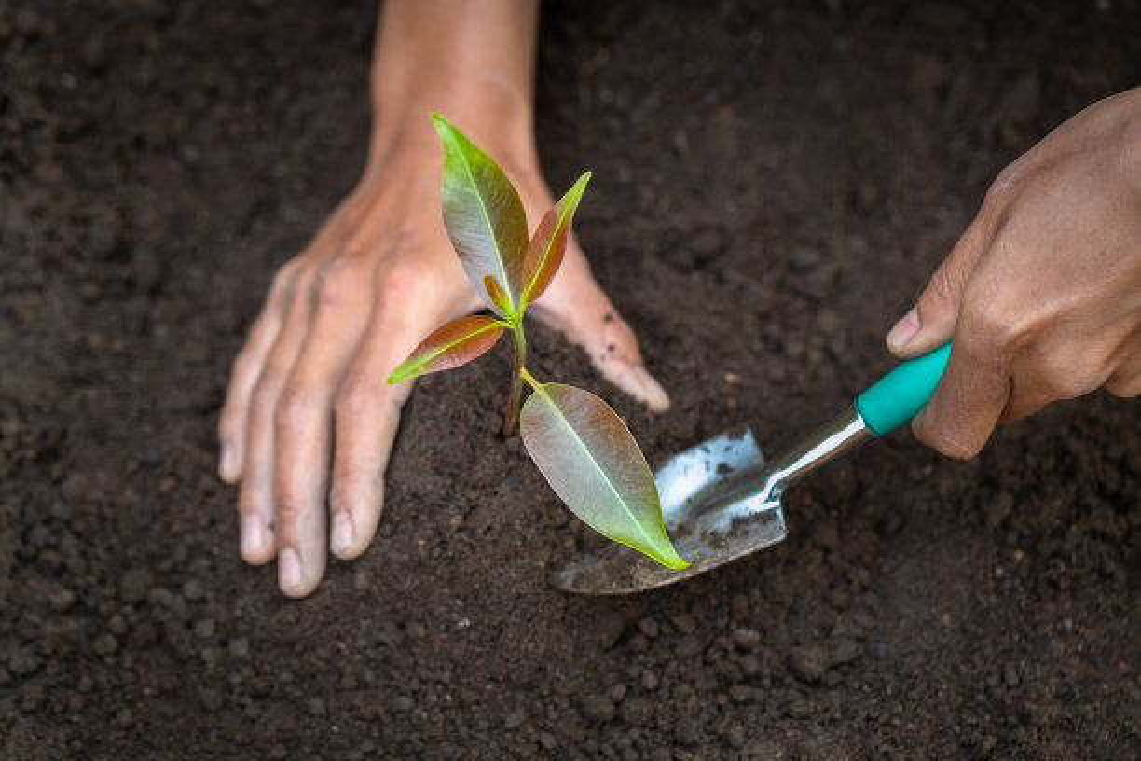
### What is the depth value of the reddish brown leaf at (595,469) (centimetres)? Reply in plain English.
Looking through the camera, the reddish brown leaf at (595,469) is about 41.9 cm away.

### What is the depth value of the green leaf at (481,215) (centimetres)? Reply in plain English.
Looking through the camera, the green leaf at (481,215) is about 42.4 cm away.

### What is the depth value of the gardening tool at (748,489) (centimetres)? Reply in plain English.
Looking through the camera, the gardening tool at (748,489) is about 48.0 cm away.

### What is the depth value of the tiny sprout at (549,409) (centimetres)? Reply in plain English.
Looking through the camera, the tiny sprout at (549,409) is about 43.5 cm away.

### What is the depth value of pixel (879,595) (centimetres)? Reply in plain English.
Looking through the camera, pixel (879,595) is about 50.3 cm away.

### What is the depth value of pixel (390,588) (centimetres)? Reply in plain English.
Looking through the camera, pixel (390,588) is about 49.2 cm away.

